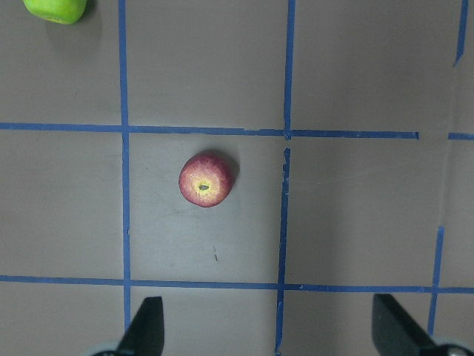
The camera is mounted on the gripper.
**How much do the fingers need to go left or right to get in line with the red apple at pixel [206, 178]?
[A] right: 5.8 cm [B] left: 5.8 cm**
B

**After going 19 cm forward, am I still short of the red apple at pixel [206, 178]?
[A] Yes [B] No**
A

